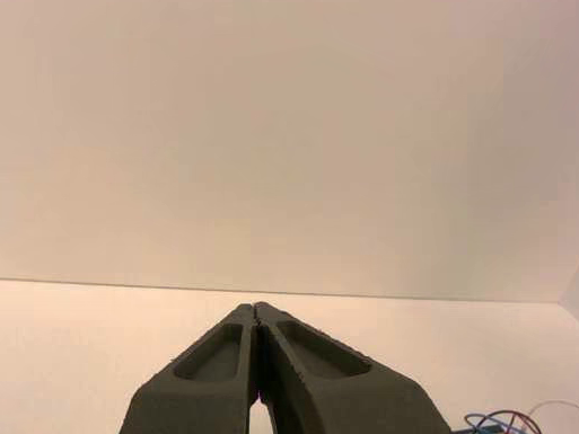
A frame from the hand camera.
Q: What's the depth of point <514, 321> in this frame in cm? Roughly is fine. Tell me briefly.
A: 89 cm, roughly.
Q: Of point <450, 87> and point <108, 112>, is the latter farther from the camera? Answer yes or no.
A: No
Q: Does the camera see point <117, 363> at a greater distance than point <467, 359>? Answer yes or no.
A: No
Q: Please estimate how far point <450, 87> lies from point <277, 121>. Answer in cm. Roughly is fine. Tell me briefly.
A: Roughly 24 cm in a straight line.
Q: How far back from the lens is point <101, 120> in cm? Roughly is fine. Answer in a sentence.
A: That's 58 cm.
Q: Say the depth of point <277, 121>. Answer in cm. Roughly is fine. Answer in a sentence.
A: Point <277, 121> sits about 65 cm away.
